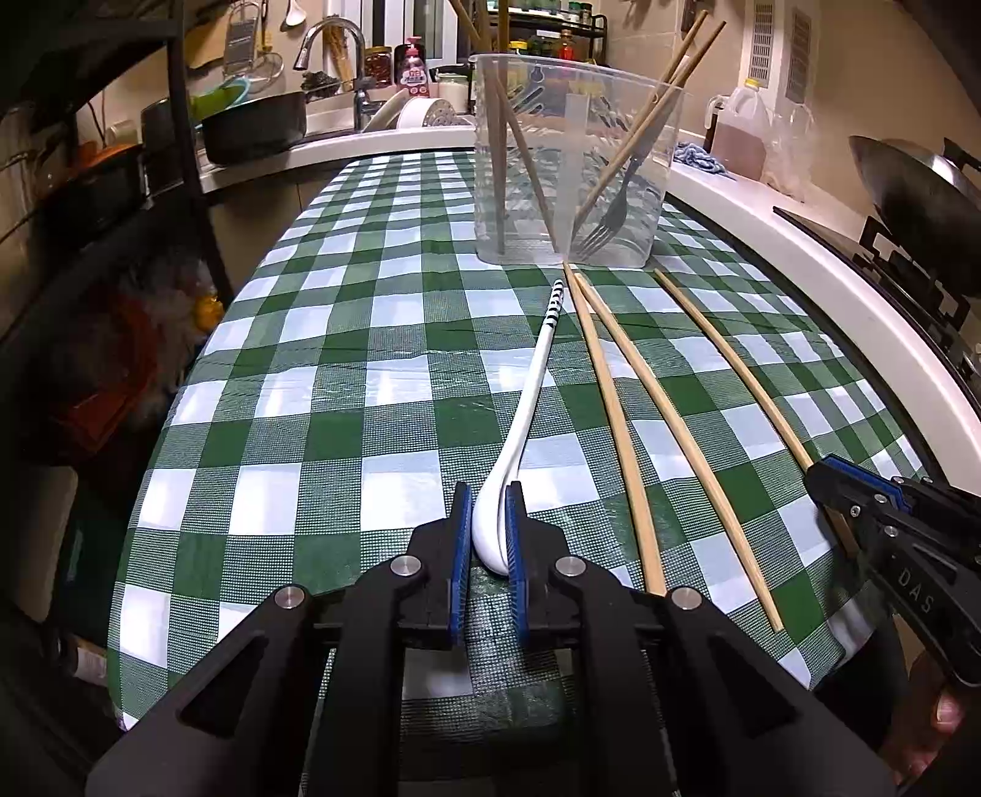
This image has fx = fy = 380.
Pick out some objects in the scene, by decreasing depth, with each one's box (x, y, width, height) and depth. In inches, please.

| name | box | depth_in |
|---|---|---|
| blue cloth | [674, 142, 61, 37] | 18.6 |
| black pot | [202, 91, 105, 75] | 17.2 |
| metal fork | [576, 153, 70, 106] | 9.7 |
| clear plastic container | [473, 54, 211, 213] | 7.5 |
| wooden chopstick | [573, 20, 152, 215] | 7.2 |
| wooden chopstick | [654, 269, 205, 289] | 6.3 |
| wooden chopstick | [563, 261, 104, 335] | 4.2 |

